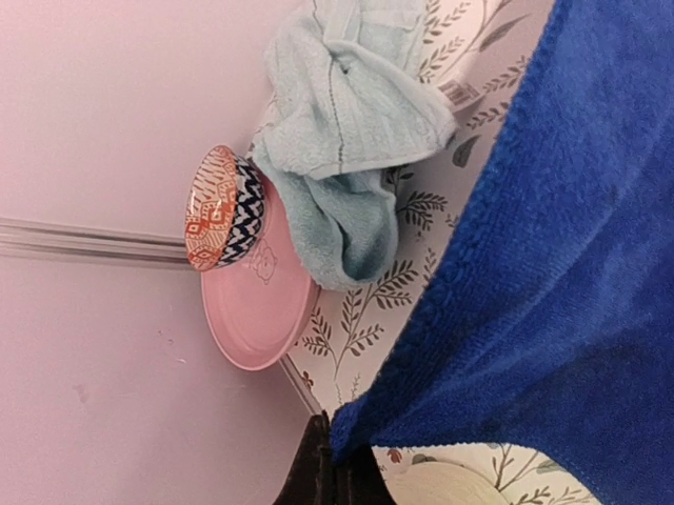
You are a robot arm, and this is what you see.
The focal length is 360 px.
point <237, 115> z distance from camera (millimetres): 386
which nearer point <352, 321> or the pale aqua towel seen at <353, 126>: pale aqua towel seen at <353, 126>
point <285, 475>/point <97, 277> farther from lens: point <97, 277>
